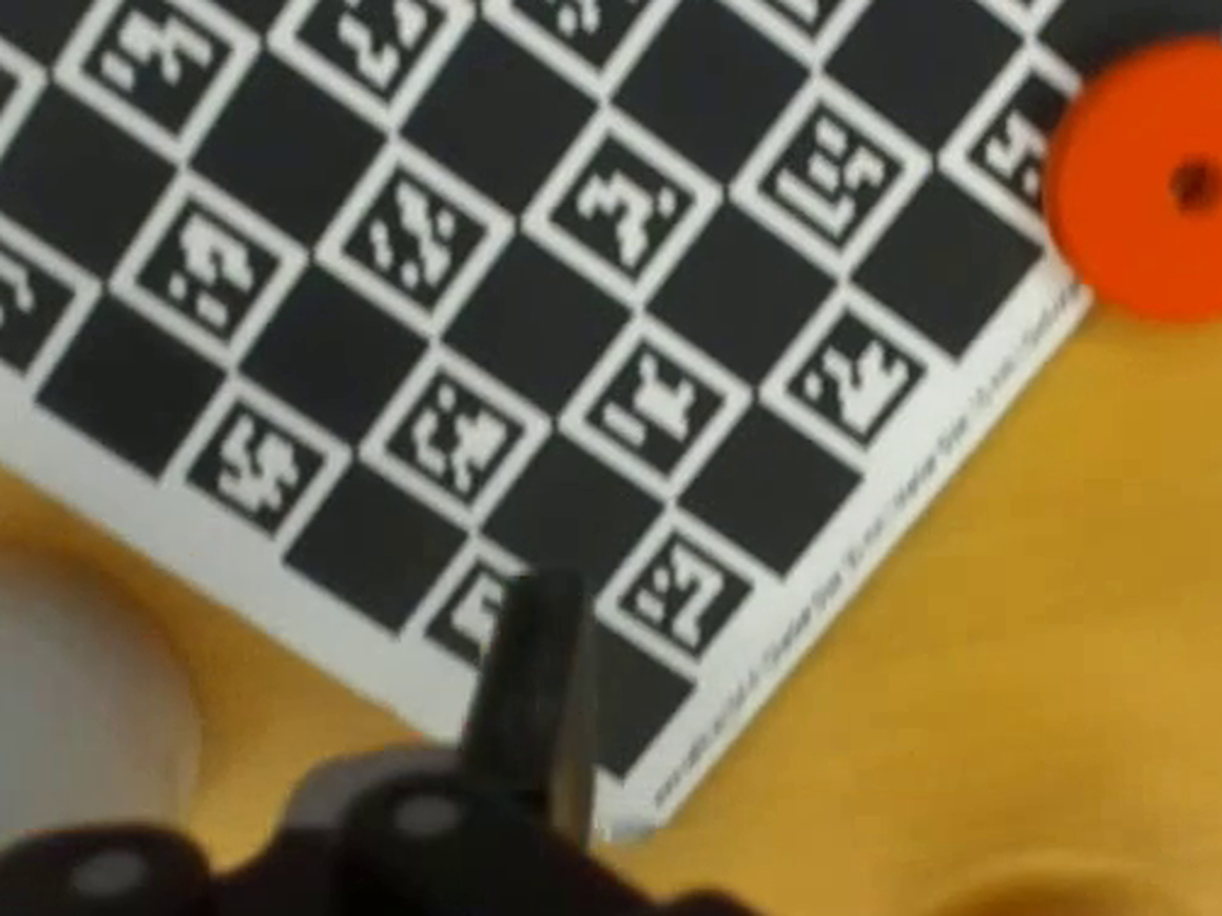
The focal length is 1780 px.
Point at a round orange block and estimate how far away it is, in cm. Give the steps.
Position in the image: (1191, 171)
Endpoints: (1190, 40), (1190, 321)
Size in the image = 321 − 40 = 281 px
Physical size ≈ 3.6 cm
Distance = focal length × physical size ÷ size in the image = 1780 × 3.6 ÷ 281 = 22.8 cm
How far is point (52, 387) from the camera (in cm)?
24.5
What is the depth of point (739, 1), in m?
0.231
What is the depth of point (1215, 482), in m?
0.258
